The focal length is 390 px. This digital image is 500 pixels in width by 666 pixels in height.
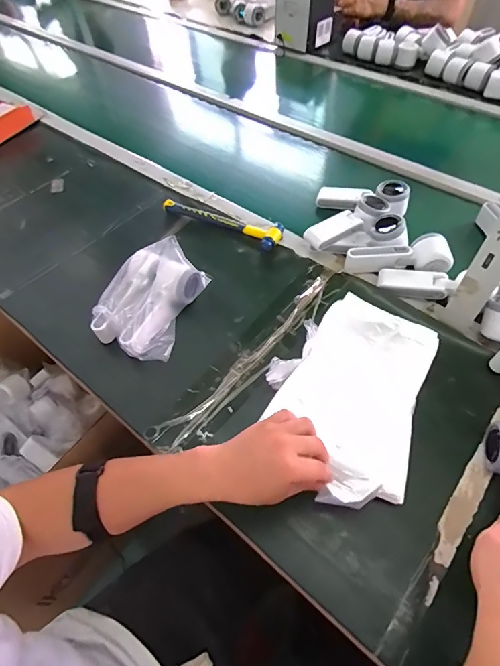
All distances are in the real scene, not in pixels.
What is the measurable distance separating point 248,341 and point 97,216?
0.446 meters

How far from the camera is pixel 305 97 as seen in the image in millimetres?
1347

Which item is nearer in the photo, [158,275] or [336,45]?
[158,275]

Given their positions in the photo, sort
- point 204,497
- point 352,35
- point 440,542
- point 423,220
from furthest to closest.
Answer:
1. point 352,35
2. point 423,220
3. point 440,542
4. point 204,497

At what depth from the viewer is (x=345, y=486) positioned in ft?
1.387

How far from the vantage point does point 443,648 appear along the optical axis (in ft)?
1.232

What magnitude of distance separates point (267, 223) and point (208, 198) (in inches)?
5.48

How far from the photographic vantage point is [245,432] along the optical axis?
0.421 meters

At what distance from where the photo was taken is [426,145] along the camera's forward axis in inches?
79.90

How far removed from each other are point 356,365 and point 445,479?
0.169 meters

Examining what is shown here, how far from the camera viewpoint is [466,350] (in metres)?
0.556

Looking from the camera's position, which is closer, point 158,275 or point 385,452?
point 385,452

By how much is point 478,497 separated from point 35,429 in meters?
0.807

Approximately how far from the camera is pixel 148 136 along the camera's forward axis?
62.53 inches

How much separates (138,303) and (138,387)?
0.126 m

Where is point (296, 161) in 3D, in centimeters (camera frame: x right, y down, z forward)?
(24.0, -88.6, 201.8)

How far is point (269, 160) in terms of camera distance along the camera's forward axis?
6.754 feet

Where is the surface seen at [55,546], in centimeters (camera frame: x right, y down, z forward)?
(-20.2, 22.2, 40.7)

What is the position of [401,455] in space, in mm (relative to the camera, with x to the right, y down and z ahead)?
(176, 142, 455)

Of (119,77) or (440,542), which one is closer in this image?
(440,542)

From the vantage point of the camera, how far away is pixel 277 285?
0.663 metres

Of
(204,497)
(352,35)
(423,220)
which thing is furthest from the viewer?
(352,35)

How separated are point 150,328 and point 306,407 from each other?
26.0 centimetres
